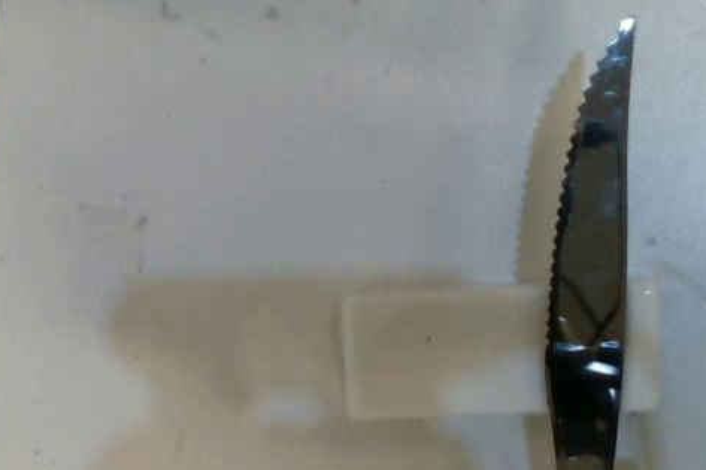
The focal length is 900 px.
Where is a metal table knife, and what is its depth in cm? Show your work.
Position in the image: (588, 281)
Opposite edges: (548, 334), (624, 338)
Size in pixels = √((624 − 548)² + (338 − 334)²) = 76 px
Actual size ≈ 1.7 cm
Distance = focal length × actual size / size in pixels = 900 × 1.7 / 76 = 20.1 cm
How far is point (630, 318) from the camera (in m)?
0.209
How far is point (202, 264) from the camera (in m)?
0.236
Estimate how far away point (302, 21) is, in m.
0.225
